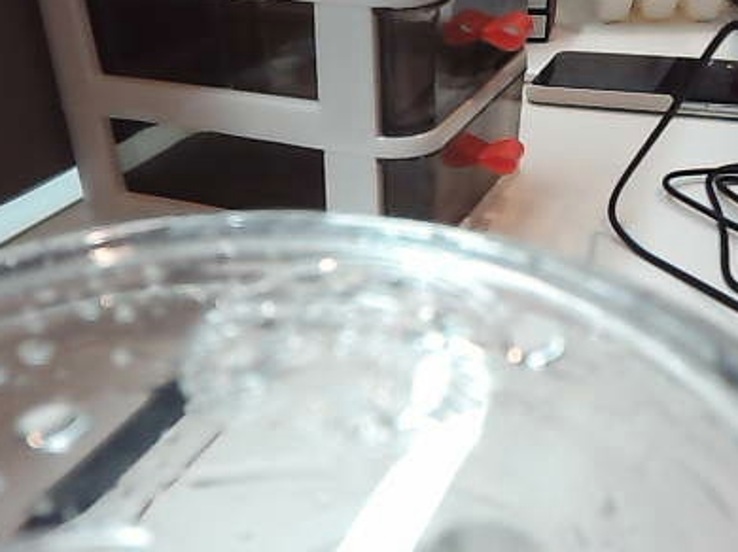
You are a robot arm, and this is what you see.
What distance separates point column 233, row 104 from the camera? Reply in plain English.
Answer:
The depth of point column 233, row 104 is 32.1 centimetres.
What is the distance between the camera and point column 417, row 371? Reply in plain English.
Answer:
Point column 417, row 371 lies at roughly 27.2 centimetres from the camera.
is point column 235, row 465 behind point column 97, row 118 depth-wise
Answer:
No
Depth reading at point column 561, row 462? Reply in plain English.
Answer:
As far as I can tell, point column 561, row 462 is 23.0 centimetres from the camera.
Between point column 97, row 118 and point column 275, row 373, how far is it? Reply in plain English.
Answer:
The vector from point column 275, row 373 to point column 97, row 118 has a length of 14.9 centimetres.
Distance of point column 275, row 373 from the lens? Reply in plain English.
Answer:
The image puts point column 275, row 373 at a depth of 27.5 centimetres.
